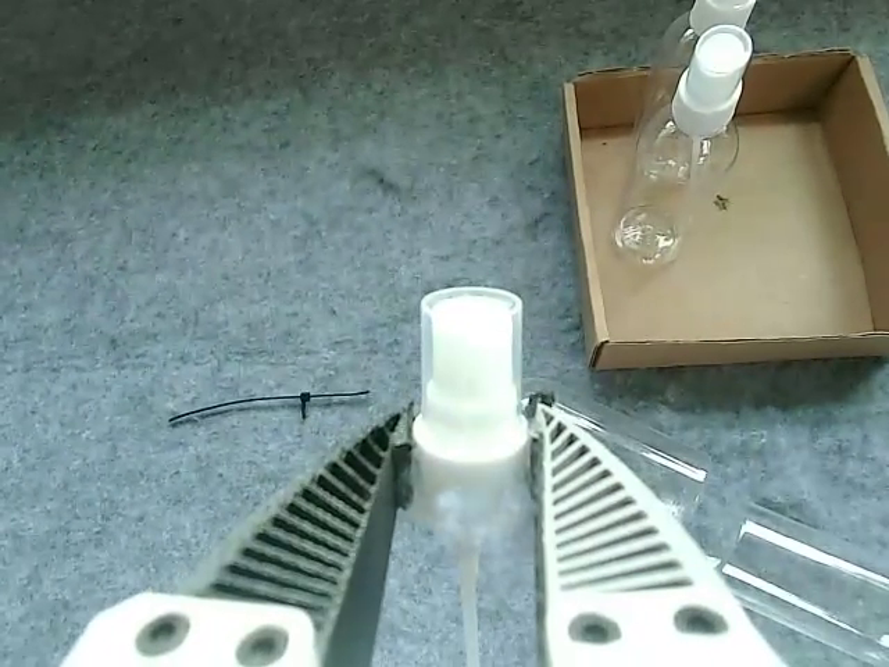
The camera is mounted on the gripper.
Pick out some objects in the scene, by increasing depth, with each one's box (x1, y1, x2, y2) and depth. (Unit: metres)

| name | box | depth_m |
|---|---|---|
| clear plastic tube | [720, 504, 889, 666] | 0.278 |
| clear plastic tube | [524, 378, 713, 521] | 0.300 |
| brown cardboard box | [564, 50, 889, 368] | 0.329 |

